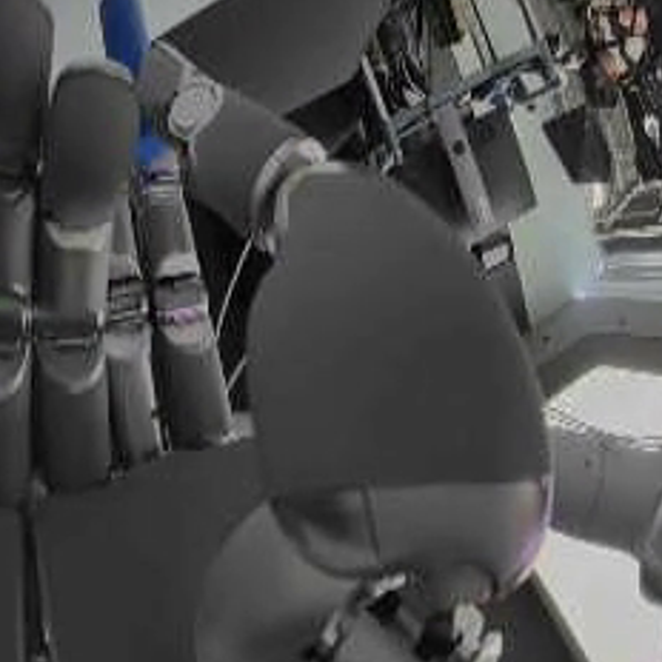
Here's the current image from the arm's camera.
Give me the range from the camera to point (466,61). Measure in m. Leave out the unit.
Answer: 2.73
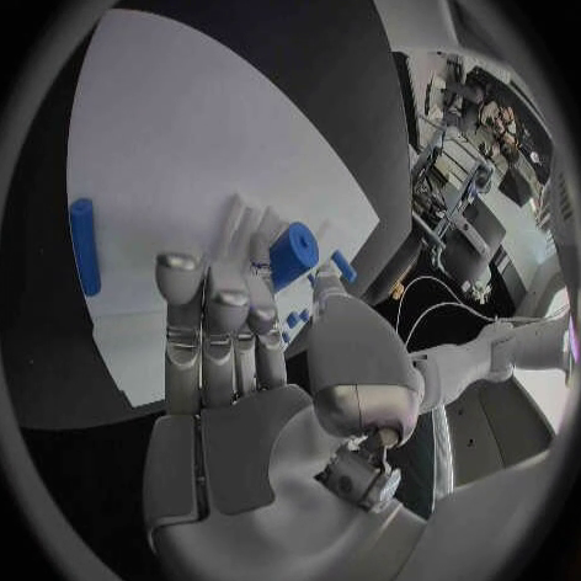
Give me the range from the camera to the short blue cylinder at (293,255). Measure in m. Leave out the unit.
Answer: 0.13
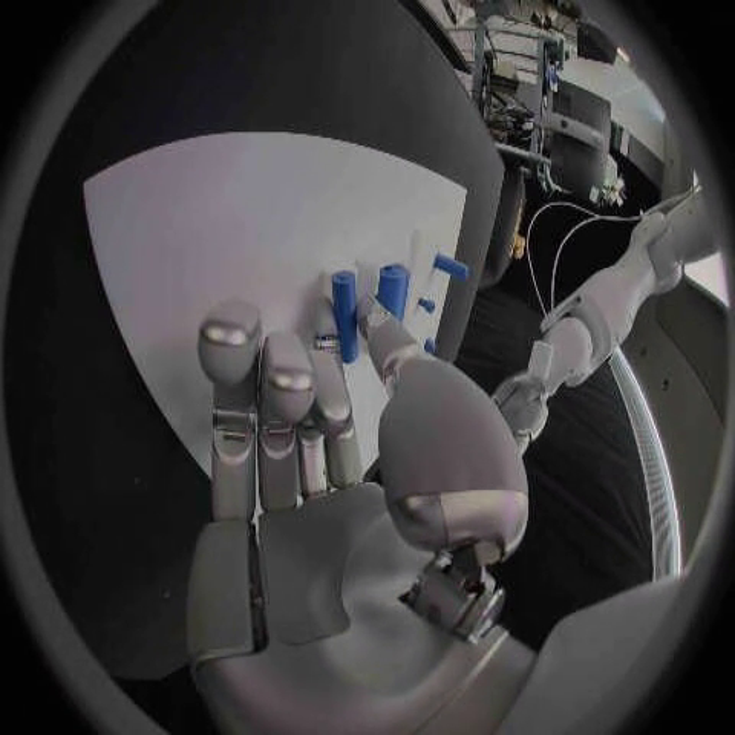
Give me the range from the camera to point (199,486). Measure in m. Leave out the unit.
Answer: 0.11
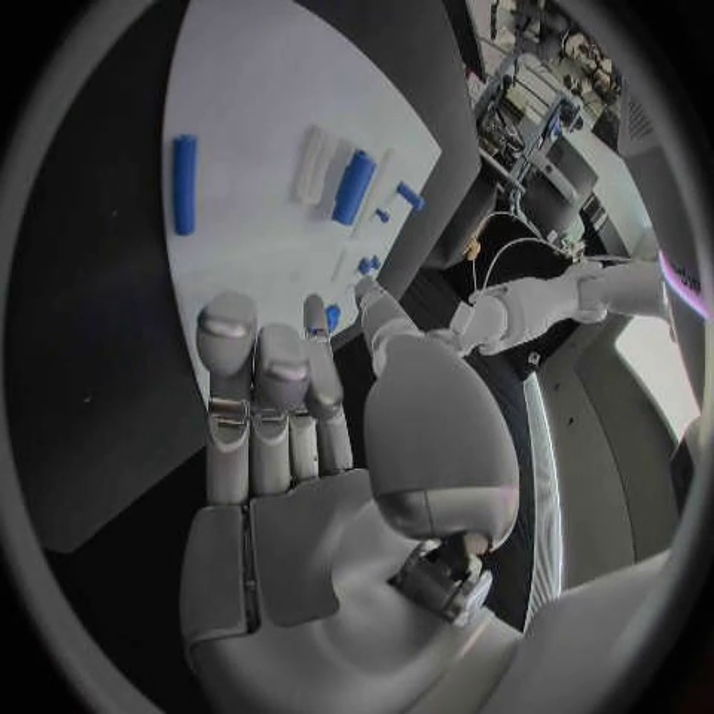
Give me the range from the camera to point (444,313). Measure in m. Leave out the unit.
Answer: 1.88
